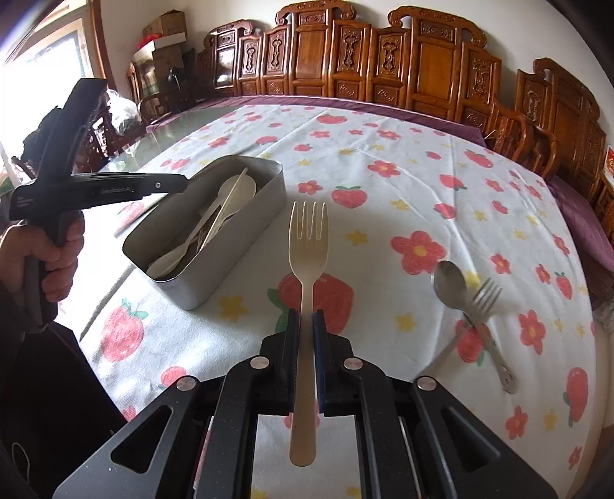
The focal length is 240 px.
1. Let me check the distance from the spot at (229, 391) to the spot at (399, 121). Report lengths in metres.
0.689
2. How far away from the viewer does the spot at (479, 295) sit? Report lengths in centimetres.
20.7
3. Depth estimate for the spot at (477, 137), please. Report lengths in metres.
0.748
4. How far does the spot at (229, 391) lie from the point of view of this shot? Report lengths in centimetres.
6.3
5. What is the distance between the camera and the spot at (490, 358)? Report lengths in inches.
6.5
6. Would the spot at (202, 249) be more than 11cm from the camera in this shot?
yes
